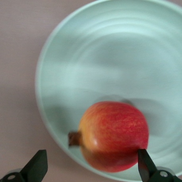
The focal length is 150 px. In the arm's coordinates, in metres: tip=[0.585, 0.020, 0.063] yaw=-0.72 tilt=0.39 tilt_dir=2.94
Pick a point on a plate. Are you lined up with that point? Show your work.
Plate: at (134, 51)
Spot straight below the gripper: (92, 151)
Offset right in the picture ≈ 0.030 m
Offset up in the picture ≈ 0.101 m
Picture right, in the arm's axes = (cos(yaw), sin(yaw)) = (cos(-0.72), sin(-0.72)) = (0.752, -0.659)
Picture up, in the arm's axes = (-sin(yaw), cos(yaw)) = (0.659, 0.752)
Move = offset right · picture right + offset up · picture up = 0.030 · (0.752, -0.659) + 0.101 · (0.659, 0.752) = (0.089, 0.056) m
New position = tip + move = (0.585, 0.020) + (0.089, 0.056) = (0.674, 0.076) m
Length of the move = √(0.089² + 0.056²) = 0.105 m
Lined up (within 0.02 m)? 0.105 ≥ 0.02, so no
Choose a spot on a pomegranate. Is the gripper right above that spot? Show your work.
Pomegranate: at (111, 134)
Spot straight below the gripper: (92, 151)
Offset right in the picture ≈ 0.022 m
Offset up in the picture ≈ 0.027 m
Picture right, in the arm's axes = (cos(yaw), sin(yaw)) = (cos(-0.72), sin(-0.72)) = (0.752, -0.659)
Picture up, in the arm's axes = (-sin(yaw), cos(yaw)) = (0.659, 0.752)
Move = offset right · picture right + offset up · picture up = 0.022 · (0.752, -0.659) + 0.027 · (0.659, 0.752) = (0.034, 0.006) m
New position = tip + move = (0.585, 0.020) + (0.034, 0.006) = (0.619, 0.026) m
Length of the move = √(0.034² + 0.006²) = 0.035 m
Lined up (within 0.02 m)? 0.035 ≥ 0.02, so no
